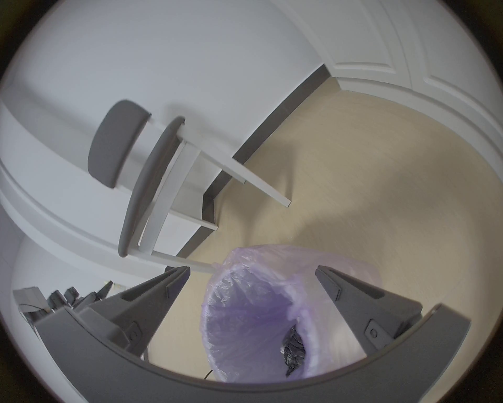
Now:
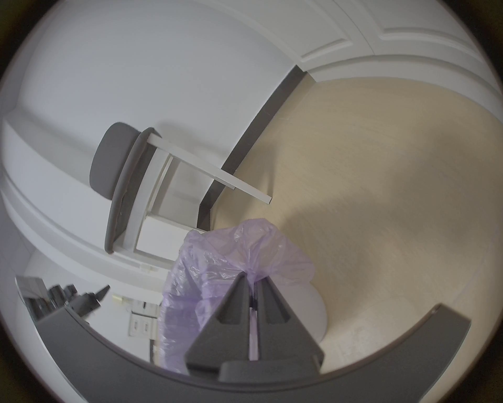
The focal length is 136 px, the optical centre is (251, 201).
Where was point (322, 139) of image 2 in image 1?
[346, 153]
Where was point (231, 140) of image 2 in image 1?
[245, 132]
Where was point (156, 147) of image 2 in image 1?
[182, 139]
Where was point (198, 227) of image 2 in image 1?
[203, 218]
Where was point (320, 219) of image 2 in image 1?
[340, 231]
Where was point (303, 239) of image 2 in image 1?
[323, 246]
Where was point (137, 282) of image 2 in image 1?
[133, 269]
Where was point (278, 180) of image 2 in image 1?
[298, 184]
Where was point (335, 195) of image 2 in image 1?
[355, 212]
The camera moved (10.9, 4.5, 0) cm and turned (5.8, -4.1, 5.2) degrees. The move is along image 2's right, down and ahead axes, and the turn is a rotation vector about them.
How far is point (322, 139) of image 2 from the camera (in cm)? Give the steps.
Same point in image 1: (346, 153)
Lens distortion: too large to triangulate
Estimated depth ≈ 37.5 cm
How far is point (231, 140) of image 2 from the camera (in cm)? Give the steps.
Same point in image 1: (245, 132)
Lens distortion: too large to triangulate
Estimated depth ≈ 79.5 cm
